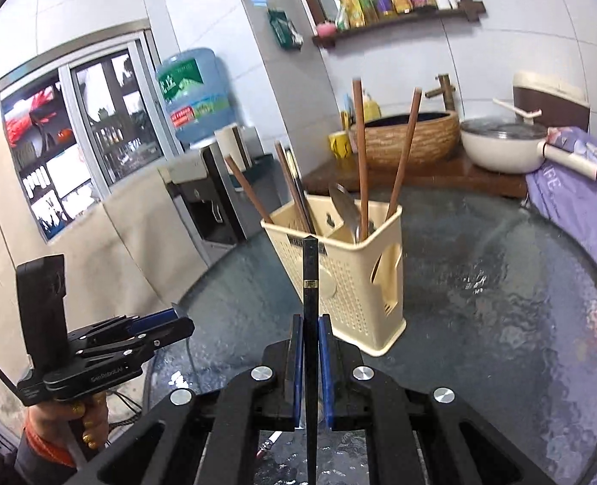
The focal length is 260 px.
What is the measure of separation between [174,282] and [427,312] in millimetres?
1155

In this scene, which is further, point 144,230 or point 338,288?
point 144,230

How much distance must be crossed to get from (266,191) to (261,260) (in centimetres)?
62.5

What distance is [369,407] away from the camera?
0.061 metres

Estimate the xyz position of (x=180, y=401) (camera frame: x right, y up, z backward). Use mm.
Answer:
(-33, -43, -58)

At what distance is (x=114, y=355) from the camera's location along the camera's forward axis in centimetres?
13.8

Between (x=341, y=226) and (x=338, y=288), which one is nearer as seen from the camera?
(x=338, y=288)

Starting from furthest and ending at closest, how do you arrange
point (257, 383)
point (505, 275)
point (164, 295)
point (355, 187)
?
1. point (164, 295)
2. point (355, 187)
3. point (505, 275)
4. point (257, 383)

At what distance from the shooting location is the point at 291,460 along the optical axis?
7.68 inches

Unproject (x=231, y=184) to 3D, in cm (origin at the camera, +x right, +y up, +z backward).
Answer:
(-25.7, 22.3, -96.8)

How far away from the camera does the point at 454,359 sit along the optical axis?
0.232m

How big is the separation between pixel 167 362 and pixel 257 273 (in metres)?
0.246

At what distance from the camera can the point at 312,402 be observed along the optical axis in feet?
0.361

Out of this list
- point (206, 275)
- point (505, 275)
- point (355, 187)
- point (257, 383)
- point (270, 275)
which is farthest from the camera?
point (355, 187)

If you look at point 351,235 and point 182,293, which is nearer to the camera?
point 351,235

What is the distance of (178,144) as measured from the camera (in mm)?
1135

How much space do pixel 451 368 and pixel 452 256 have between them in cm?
20.5

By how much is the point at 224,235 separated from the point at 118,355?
3.424ft

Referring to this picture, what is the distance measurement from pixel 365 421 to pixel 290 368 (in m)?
0.030

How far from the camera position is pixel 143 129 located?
1.028 metres

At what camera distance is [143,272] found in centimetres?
104.2

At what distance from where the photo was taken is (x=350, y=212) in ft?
0.871

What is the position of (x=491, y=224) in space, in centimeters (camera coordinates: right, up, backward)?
(36.4, 3.8, -40.3)
